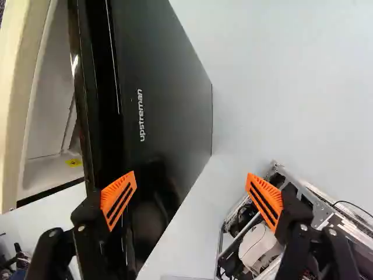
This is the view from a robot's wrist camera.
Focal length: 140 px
Camera-to-spot at pixel (348, 136) range?
716mm.
what is distance of the spot at pixel (321, 98) to the camera
724mm.
Compare the depth of the spot at pixel (276, 195) and the spot at pixel (74, 171). Which is farther?
The spot at pixel (74, 171).
Check whether the distance from the camera to the spot at pixel (333, 153) is below 500mm. (Y/N)
N.
Which one is more in the foreground, the spot at pixel (198, 241) or the spot at pixel (250, 218)?
The spot at pixel (250, 218).
